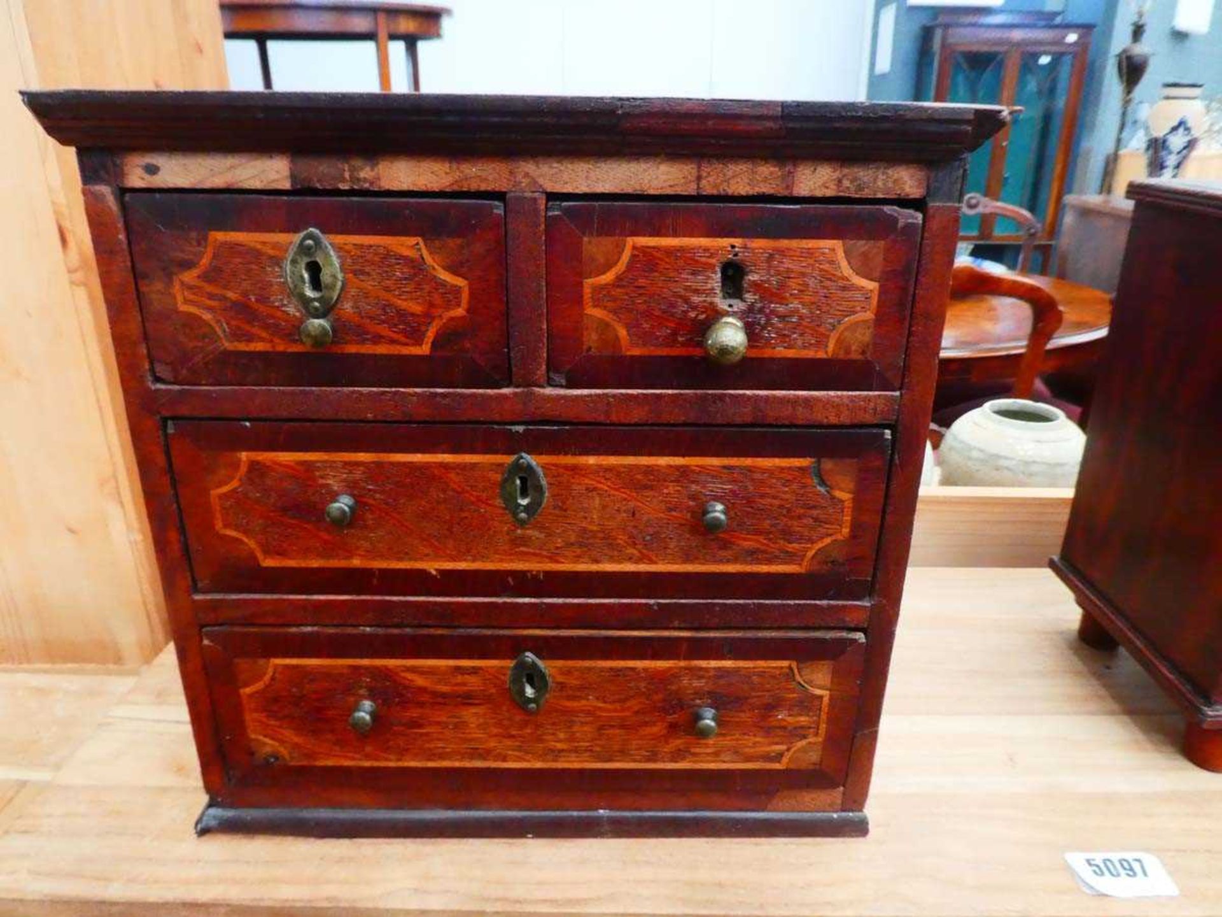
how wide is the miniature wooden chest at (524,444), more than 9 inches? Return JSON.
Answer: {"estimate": true}
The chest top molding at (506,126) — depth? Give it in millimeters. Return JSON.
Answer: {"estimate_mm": 520}
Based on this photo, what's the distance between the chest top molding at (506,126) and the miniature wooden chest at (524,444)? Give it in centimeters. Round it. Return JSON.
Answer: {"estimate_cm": 15}
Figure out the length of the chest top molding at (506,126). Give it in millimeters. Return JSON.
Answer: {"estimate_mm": 418}
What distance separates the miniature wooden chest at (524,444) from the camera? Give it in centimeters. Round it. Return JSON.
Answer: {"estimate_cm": 58}
